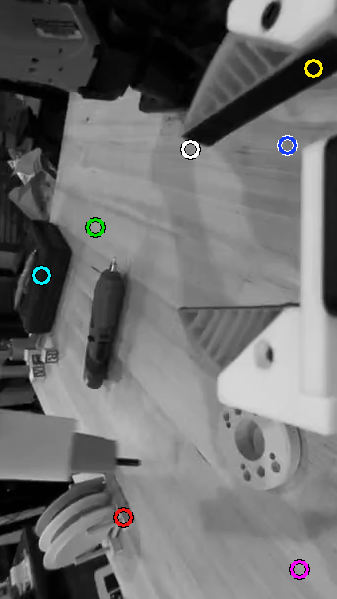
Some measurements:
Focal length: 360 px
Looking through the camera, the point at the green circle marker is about 70.5 cm away.
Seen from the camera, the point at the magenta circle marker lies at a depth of 30.8 cm.
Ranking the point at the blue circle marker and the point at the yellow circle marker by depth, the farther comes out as the point at the blue circle marker.
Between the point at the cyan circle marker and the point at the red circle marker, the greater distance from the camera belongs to the point at the cyan circle marker.
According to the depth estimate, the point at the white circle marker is 47.0 cm from the camera.
